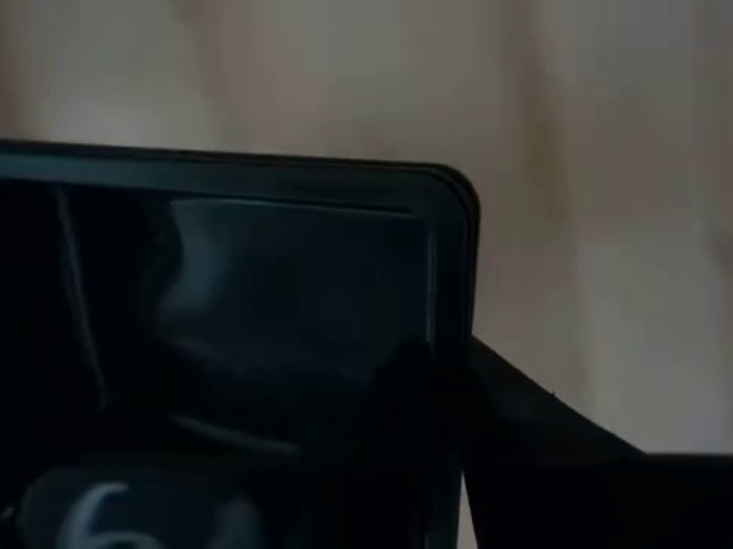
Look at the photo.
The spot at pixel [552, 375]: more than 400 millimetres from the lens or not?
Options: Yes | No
No
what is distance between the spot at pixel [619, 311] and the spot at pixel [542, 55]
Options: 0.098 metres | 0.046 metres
0.098 metres
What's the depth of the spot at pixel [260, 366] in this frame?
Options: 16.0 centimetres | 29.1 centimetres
16.0 centimetres
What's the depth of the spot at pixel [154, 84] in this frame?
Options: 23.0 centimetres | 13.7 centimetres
23.0 centimetres
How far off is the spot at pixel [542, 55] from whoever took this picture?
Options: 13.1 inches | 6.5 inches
6.5 inches
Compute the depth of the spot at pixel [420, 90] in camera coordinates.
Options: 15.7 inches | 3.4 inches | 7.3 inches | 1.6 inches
7.3 inches
